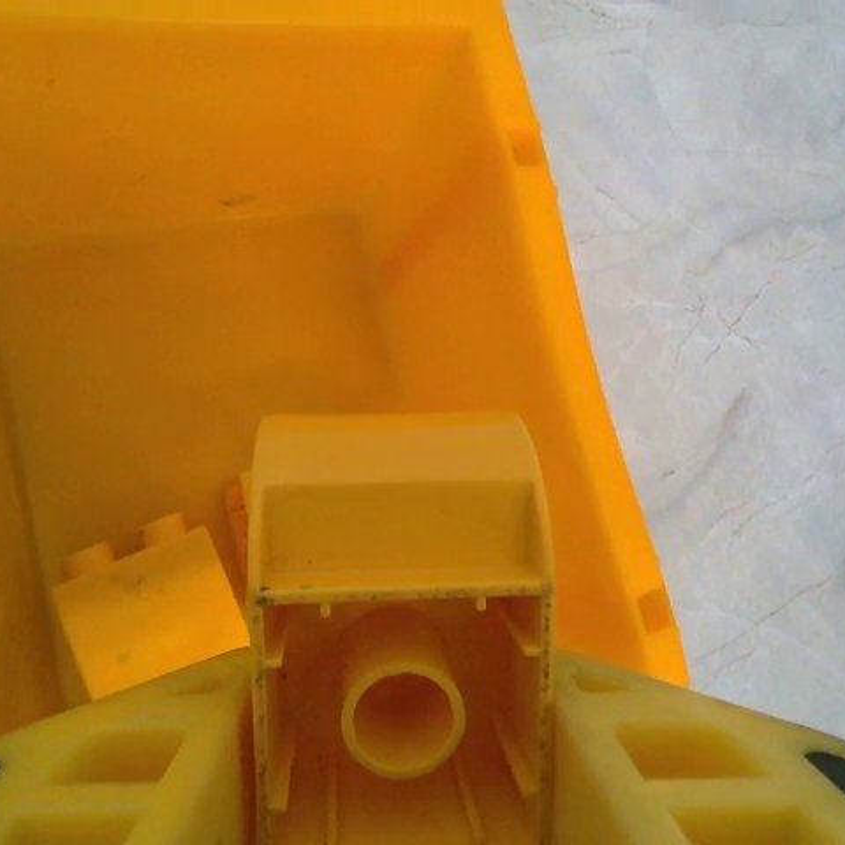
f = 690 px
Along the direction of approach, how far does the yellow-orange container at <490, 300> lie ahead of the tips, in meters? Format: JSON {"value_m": 0.074}
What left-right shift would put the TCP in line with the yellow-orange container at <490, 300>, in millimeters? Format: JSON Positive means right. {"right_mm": 20}
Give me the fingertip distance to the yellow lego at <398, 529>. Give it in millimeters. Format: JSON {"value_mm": 31}
